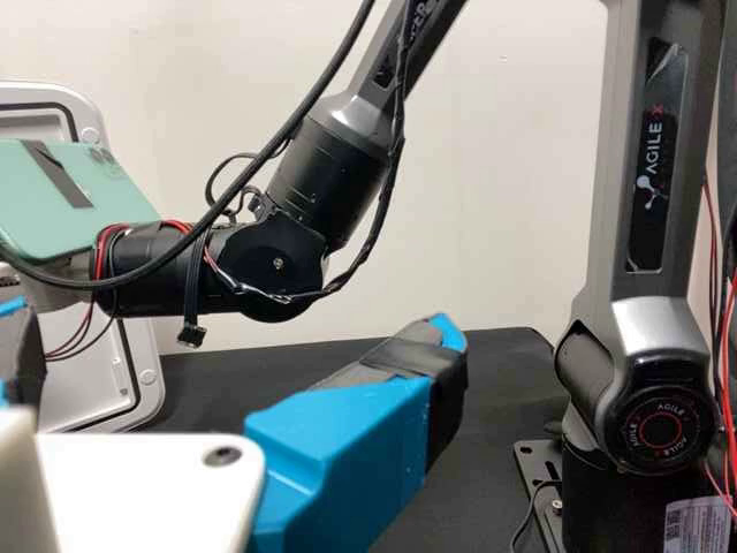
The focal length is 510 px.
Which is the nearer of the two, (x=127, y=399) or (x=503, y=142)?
(x=127, y=399)

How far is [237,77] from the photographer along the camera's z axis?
66.5 cm

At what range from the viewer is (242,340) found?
78.7 cm

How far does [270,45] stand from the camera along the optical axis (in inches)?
25.79

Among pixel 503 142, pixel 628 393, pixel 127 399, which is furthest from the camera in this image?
pixel 503 142

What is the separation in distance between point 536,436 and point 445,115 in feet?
1.401

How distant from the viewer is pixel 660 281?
27.4 centimetres

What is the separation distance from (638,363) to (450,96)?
0.520 m

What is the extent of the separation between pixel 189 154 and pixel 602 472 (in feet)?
1.984

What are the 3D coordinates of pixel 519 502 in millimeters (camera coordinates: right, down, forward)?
(122, 178, 413)

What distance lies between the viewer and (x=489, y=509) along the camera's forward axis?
40.9 centimetres

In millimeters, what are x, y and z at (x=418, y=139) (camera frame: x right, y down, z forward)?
(72, -190, 707)

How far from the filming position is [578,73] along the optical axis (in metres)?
0.687

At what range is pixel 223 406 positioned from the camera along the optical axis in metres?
0.623

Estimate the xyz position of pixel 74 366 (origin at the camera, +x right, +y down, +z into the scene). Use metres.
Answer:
(-0.303, 0.092, 0.542)

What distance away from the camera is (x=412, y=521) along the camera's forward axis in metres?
0.405

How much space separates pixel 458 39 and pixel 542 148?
18.2 centimetres

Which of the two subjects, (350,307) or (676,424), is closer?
(676,424)

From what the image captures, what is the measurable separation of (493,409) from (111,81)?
61.4 centimetres

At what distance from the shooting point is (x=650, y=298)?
27.5 cm

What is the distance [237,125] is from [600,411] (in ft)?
1.865

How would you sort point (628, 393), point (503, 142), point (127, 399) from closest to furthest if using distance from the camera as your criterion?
point (628, 393)
point (127, 399)
point (503, 142)
